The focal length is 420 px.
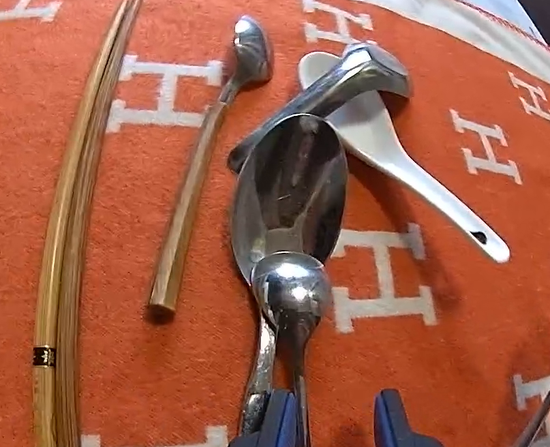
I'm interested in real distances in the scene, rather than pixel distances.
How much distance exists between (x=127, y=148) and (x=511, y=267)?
0.180m

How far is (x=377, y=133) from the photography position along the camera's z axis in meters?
0.176

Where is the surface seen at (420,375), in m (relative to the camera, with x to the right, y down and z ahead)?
(0.054, 0.055, 0.141)

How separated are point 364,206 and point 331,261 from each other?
0.031 meters

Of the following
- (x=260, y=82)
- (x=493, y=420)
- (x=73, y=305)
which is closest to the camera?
(x=73, y=305)

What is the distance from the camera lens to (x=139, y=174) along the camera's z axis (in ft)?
0.471

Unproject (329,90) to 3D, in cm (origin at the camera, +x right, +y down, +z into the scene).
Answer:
(2.1, -5.5, 16.5)

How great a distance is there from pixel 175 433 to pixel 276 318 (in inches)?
1.85

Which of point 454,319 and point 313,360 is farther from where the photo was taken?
point 454,319

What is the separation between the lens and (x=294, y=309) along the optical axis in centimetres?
12.7

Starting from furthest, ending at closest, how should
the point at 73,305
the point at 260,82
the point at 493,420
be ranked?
the point at 260,82 > the point at 493,420 > the point at 73,305

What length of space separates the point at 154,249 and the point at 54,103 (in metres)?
0.076

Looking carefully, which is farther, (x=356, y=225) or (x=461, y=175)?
(x=461, y=175)

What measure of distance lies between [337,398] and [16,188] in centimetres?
13.3

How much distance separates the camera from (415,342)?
0.147 meters

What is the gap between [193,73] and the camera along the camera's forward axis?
0.562 ft

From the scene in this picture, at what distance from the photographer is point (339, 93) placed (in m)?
0.166

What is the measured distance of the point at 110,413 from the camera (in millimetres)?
107

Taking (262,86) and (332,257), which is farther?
(262,86)

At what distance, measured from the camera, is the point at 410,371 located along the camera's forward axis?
0.462 ft

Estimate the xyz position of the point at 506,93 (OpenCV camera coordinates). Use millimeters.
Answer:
(161, -101, 259)

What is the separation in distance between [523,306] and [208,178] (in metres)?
0.156

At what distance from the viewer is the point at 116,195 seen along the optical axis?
0.137 metres
